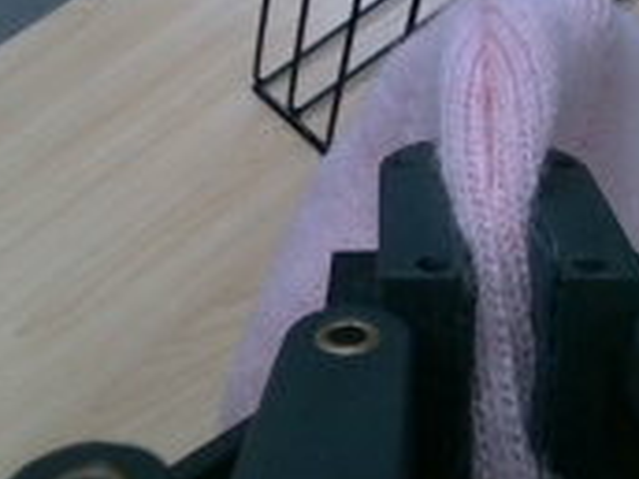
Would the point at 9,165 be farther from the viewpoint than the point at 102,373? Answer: Yes
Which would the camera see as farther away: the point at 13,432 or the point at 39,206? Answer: The point at 39,206
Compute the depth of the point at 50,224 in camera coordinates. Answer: 39.1 centimeters
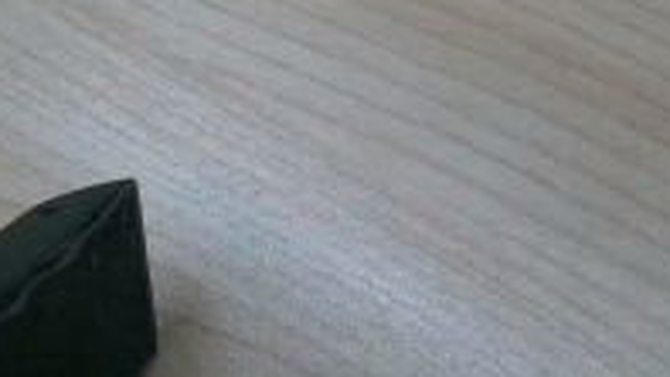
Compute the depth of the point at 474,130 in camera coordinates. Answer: 10.6 centimeters
